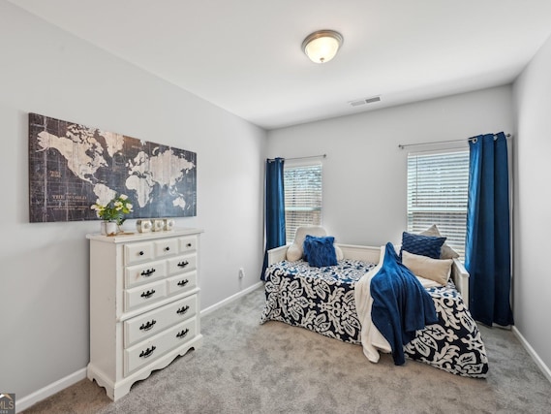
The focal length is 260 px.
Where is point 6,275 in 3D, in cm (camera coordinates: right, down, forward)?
(-167, 42, 150)

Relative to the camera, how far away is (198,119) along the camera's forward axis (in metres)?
2.92

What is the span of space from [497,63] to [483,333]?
8.38 ft

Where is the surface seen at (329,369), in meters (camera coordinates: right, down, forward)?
(0.42, 1.29, 2.05)

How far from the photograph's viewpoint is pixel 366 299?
7.54 ft

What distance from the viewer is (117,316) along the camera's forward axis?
1695 millimetres

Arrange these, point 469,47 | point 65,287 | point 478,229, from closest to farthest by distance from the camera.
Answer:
1. point 65,287
2. point 469,47
3. point 478,229

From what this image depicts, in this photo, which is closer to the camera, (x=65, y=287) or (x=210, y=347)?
(x=65, y=287)

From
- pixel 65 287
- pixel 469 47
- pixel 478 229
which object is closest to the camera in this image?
pixel 65 287

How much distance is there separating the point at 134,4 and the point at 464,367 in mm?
3400

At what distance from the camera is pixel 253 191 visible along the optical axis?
3905 mm

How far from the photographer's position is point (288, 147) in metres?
4.08

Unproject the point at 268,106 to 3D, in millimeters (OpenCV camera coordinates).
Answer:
(-97, -1279, 3245)

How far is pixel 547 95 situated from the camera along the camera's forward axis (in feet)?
6.74

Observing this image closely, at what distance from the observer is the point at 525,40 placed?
2058mm

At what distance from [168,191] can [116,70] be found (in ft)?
3.67

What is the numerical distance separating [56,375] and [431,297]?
287 cm

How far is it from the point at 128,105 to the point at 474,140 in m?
3.51

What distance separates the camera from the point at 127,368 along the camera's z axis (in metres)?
1.73

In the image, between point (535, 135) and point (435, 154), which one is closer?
point (535, 135)

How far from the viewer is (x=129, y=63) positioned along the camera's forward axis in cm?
219

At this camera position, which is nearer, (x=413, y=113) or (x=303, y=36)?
(x=303, y=36)

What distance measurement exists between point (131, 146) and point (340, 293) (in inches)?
91.6
